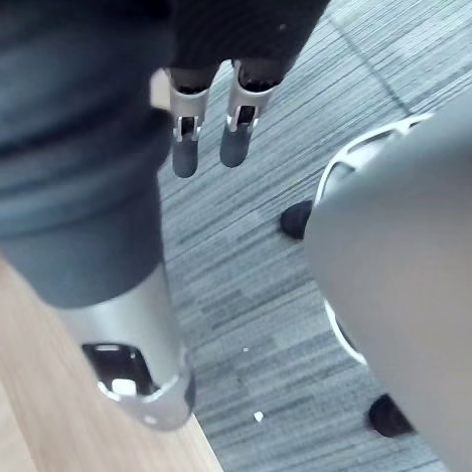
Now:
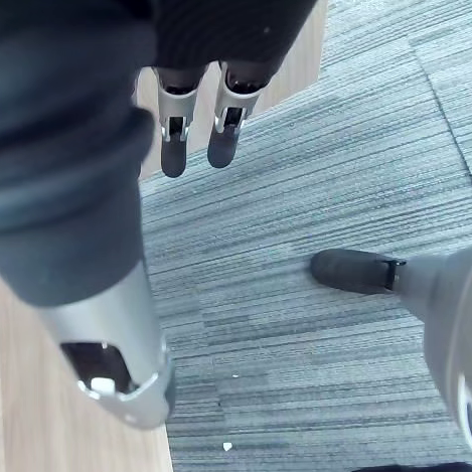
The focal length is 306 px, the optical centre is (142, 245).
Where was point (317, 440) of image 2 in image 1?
[337, 383]
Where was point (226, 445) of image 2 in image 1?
[258, 415]
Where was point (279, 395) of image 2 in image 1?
[290, 353]
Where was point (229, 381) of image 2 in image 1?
[242, 356]
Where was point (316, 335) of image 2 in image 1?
[307, 288]
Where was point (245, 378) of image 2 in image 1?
[255, 349]
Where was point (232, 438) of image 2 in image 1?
[261, 407]
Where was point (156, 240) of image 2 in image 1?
hidden
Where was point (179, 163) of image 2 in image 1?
moved
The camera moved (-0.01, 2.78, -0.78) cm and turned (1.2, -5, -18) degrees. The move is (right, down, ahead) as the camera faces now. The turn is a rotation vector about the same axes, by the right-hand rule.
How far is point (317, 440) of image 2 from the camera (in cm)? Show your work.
Same point in image 1: (337, 383)
Lens distortion: small
Corrected for the turn = (337, 383) rotated by (-1.2, 5, 18) degrees = (321, 460)
Disparity in y = 460 − 440 = 20 px
Pixels from centre = 460 − 245 = 215 px
Depth = (focal length × move down − pixels from centre × move ahead) ÷ disparity = (306 × 2.78 − 215 × (-0.78)) ÷ 20 = (850.68 − (-167.7)) ÷ 20 = 1018.38 ÷ 20 = 50.9 cm
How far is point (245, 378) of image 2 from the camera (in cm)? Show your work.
Same point in image 1: (255, 349)
Lens distortion: small
Corrected for the turn = (255, 349) rotated by (-1.2, 5, 18) degrees = (246, 395)
Disparity in y = 395 − 378 = 17 px
Pixels from centre = 395 − 245 = 150 px
Depth = (focal length × move down − pixels from centre × move ahead) ÷ disparity = (306 × 2.78 − 150 × (-0.78)) ÷ 17 = (850.68 − (-117)) ÷ 17 = 967.68 ÷ 17 = 56.9 cm
